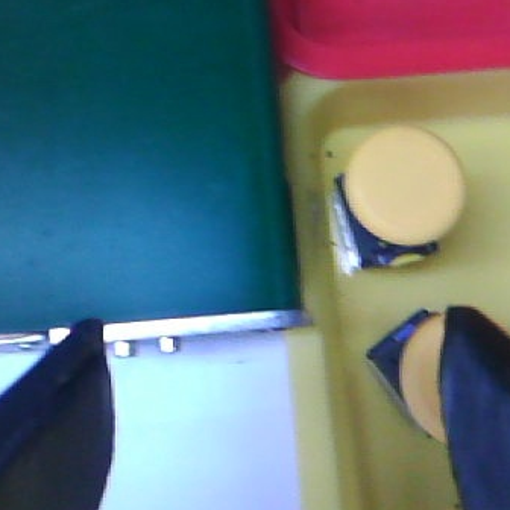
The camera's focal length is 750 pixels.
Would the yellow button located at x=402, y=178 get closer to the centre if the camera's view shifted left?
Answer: no
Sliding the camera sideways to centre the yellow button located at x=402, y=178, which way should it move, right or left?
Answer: right
